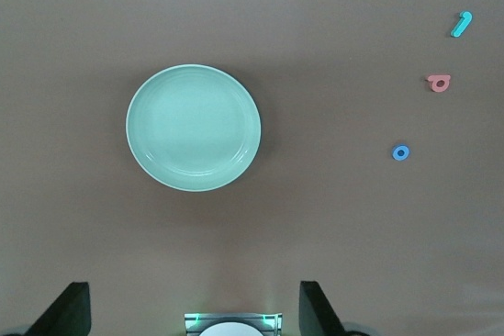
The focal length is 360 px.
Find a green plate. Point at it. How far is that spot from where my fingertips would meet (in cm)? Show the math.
Where the fingertips would meet: at (196, 289), depth ≈ 16.4 cm
Green plate: at (192, 118), depth ≈ 53.9 cm
Forward = object depth − fingertip depth = 53.9 − 16.4 = 37.5 cm
Right of the fingertips ≈ -2.9 cm
Down from the fingertips ≈ -11.6 cm
Distance = √(forward² + right² + down²) = √(37.5² + (-2.9)² + (-11.6)²) = 39.4 cm
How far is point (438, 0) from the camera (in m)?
0.472
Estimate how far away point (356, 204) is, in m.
0.600
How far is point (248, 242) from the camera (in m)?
0.635
